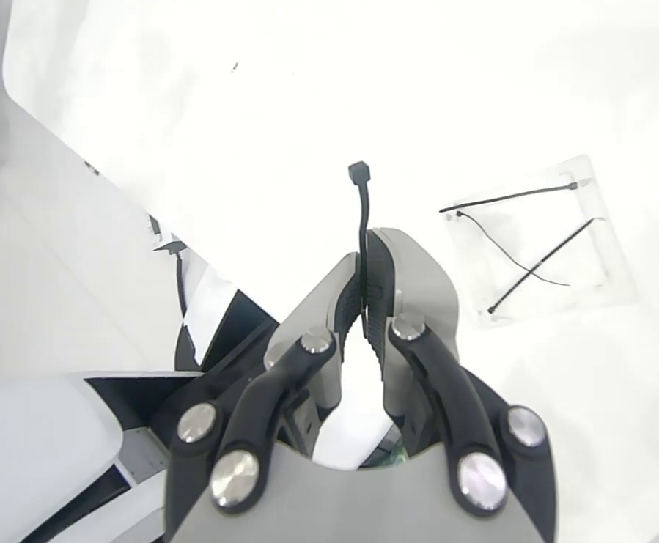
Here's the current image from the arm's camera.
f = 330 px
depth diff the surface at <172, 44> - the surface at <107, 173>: -8.8 cm
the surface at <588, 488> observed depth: 23.7 cm
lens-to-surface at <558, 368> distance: 23.5 cm
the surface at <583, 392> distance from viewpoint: 22.9 cm
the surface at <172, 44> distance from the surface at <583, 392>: 53.8 cm
